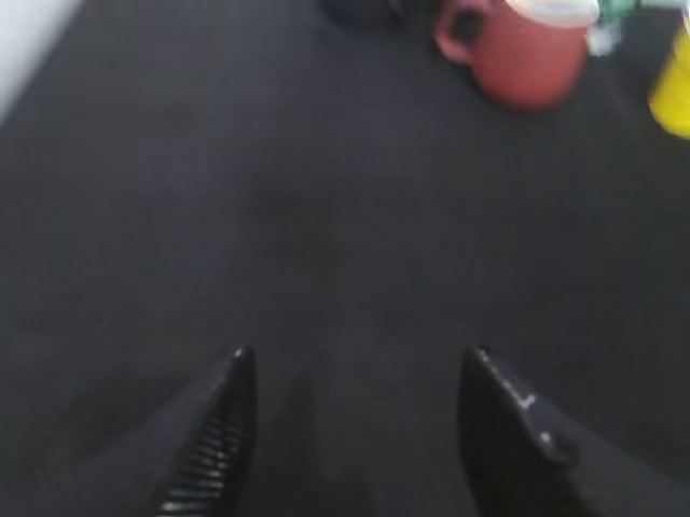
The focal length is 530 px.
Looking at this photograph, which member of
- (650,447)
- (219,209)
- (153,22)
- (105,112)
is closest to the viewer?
(650,447)

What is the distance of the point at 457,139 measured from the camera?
1.440ft

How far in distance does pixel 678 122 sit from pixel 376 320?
334 mm

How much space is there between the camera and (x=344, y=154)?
418mm

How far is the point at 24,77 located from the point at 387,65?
12.40 inches

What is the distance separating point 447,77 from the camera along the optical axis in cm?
49.3

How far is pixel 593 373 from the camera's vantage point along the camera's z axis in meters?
0.316

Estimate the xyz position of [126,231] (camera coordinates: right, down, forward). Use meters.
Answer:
(-0.146, -0.006, 0.356)

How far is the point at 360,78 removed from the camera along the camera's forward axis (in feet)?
1.579

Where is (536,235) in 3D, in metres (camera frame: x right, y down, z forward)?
(0.136, -0.003, 0.380)

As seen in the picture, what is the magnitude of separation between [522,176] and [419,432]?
0.737ft

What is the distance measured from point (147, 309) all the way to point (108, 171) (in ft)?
0.410

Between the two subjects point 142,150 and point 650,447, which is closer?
point 650,447

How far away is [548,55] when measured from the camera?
0.421m

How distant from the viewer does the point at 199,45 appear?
494 mm

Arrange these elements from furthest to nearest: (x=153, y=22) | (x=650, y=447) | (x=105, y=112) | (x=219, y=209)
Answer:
(x=153, y=22) > (x=105, y=112) > (x=219, y=209) > (x=650, y=447)

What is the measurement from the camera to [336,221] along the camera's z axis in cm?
37.5

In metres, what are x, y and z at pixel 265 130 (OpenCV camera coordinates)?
(-0.064, -0.088, 0.428)

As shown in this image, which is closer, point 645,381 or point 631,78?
point 645,381

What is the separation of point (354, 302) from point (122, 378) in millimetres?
139

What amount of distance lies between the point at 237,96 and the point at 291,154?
0.084m

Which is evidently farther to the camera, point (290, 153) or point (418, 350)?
point (290, 153)

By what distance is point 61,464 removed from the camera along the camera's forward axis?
0.868ft
